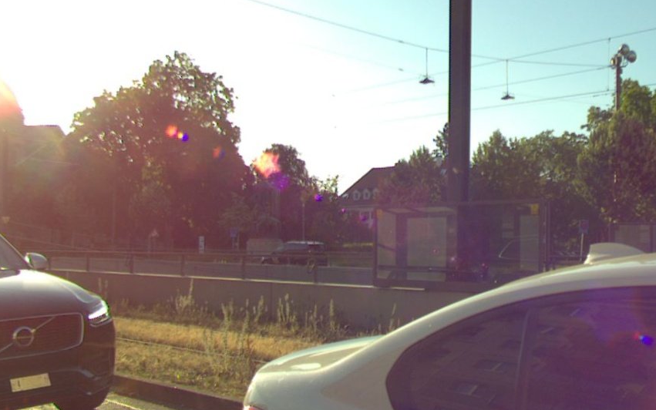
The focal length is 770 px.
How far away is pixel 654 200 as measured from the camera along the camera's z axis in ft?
110

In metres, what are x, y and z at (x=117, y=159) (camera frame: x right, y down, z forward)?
(-20.40, -4.22, 78.18)

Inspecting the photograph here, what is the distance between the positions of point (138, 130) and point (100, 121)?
4533 mm

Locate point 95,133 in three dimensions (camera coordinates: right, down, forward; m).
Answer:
(-23.06, -6.89, 80.17)

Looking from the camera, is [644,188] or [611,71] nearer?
[644,188]

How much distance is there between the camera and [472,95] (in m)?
11.1

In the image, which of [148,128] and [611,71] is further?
[148,128]

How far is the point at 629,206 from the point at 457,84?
25.7 metres

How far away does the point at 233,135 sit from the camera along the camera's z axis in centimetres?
7916

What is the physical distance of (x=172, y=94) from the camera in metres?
72.7

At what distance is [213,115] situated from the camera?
7593 cm

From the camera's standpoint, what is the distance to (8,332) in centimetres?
533

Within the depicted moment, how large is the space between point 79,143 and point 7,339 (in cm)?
8108

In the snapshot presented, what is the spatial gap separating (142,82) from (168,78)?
3.61m

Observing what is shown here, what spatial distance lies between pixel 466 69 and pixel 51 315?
23.2ft

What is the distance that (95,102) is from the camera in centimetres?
8091

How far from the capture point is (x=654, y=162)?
110 ft

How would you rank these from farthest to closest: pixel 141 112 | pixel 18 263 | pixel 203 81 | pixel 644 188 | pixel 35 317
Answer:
pixel 203 81, pixel 141 112, pixel 644 188, pixel 18 263, pixel 35 317

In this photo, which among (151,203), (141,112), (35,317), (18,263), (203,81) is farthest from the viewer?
(203,81)

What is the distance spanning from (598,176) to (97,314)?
31.7 meters

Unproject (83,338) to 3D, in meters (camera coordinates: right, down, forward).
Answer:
(-1.83, 0.99, 6.02)

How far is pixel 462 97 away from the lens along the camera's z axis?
10.9 meters

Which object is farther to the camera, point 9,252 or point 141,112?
point 141,112
